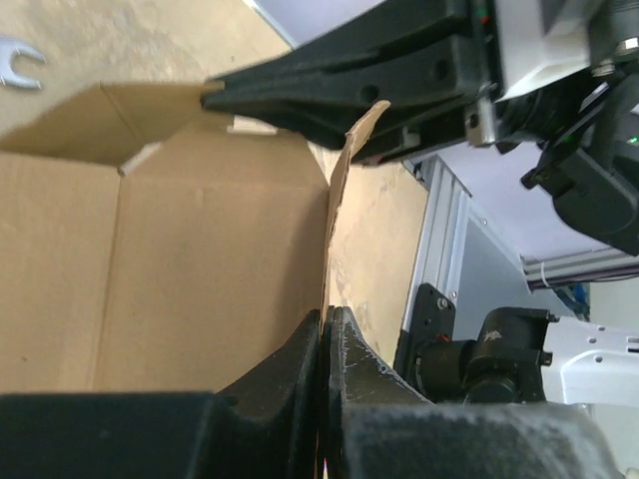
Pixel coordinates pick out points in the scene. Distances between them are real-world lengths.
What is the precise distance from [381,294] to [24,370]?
1.141 feet

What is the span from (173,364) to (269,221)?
6.9cm

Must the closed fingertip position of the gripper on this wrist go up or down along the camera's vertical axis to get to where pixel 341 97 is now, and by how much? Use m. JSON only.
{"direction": "up", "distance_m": 0.088}

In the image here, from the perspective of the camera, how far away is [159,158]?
0.656 feet

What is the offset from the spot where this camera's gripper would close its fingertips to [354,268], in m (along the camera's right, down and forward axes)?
(0.034, 0.006, 0.303)

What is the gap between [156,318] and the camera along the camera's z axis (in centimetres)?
17.9

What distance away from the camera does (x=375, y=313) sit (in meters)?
0.46

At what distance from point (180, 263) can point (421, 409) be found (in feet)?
0.53

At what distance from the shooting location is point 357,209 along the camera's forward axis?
1.562ft

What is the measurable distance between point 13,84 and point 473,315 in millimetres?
542

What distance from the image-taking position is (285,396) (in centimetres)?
7.4

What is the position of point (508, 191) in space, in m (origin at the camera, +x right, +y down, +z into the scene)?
(0.284, -0.073, 0.621)

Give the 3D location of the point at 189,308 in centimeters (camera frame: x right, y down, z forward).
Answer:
(-5.3, 2.8, 17.9)

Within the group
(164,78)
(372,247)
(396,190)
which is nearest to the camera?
(164,78)

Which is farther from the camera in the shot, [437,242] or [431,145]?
[437,242]

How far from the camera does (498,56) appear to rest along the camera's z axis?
0.555 ft

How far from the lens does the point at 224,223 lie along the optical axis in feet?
0.60

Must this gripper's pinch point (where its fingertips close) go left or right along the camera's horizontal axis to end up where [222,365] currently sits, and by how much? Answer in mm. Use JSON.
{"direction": "left", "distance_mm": 43}

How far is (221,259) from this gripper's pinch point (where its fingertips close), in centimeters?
5.7

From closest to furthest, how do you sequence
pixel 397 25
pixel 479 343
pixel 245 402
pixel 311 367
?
pixel 245 402 → pixel 311 367 → pixel 397 25 → pixel 479 343

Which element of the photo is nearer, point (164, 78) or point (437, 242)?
point (164, 78)

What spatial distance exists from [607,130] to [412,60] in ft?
0.39

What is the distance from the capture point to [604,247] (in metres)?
0.65

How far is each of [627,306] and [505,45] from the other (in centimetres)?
106.6

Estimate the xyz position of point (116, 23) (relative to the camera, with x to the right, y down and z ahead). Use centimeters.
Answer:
(-15.3, -16.4, 33.7)

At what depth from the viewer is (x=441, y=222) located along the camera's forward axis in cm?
58.0

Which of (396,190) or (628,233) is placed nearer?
(628,233)
